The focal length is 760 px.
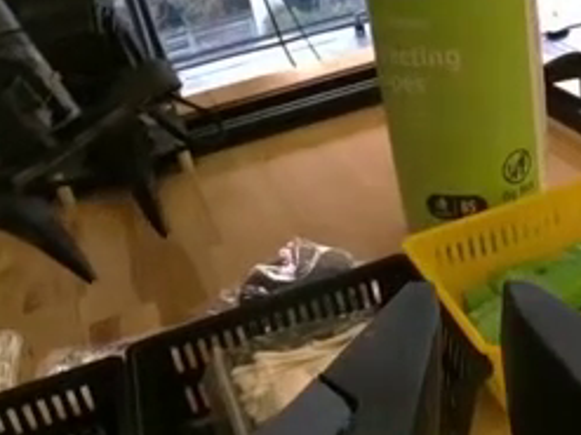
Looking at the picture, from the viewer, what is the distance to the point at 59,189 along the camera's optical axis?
2.343 ft

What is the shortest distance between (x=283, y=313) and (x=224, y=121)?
0.396m

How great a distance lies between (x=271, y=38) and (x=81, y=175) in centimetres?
295.2

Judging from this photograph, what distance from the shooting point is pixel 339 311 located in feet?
1.370

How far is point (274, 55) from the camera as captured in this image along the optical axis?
341.6 centimetres

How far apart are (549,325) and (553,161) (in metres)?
0.537

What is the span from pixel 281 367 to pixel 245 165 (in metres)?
0.337

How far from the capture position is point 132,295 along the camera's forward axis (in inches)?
21.71

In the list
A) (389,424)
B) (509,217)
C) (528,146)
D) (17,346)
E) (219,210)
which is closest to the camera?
(389,424)

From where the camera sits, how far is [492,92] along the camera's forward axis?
445mm

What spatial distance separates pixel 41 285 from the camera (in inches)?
23.33

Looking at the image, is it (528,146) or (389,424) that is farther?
(528,146)

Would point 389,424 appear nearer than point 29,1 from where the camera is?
Yes

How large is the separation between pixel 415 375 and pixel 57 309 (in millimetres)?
513

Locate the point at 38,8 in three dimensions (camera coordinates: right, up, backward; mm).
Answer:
(-202, 172, -653)

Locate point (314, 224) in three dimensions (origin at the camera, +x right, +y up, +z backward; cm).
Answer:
(2.0, -0.5, -58.6)

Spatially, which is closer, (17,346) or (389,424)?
(389,424)

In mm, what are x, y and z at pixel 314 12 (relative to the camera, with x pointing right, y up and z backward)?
(119, 956, -3556)

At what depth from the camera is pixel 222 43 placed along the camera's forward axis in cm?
353.1

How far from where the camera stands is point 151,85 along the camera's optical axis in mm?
497

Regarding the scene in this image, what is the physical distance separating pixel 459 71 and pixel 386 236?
15.1 cm

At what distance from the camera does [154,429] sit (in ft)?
1.190

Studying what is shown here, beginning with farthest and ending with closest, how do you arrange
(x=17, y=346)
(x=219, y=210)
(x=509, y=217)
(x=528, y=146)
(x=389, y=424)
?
(x=219, y=210)
(x=17, y=346)
(x=528, y=146)
(x=509, y=217)
(x=389, y=424)
